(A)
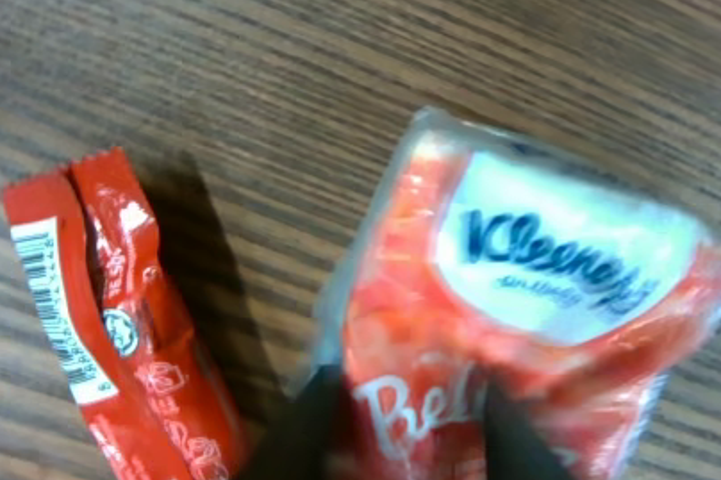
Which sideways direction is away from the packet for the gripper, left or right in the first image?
Right
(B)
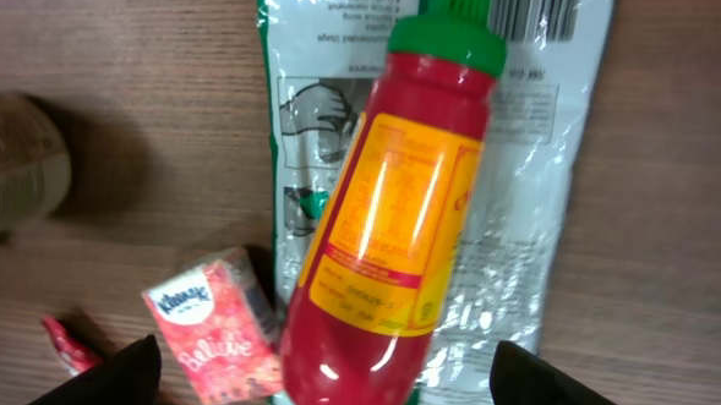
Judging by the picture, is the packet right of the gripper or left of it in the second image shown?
Left
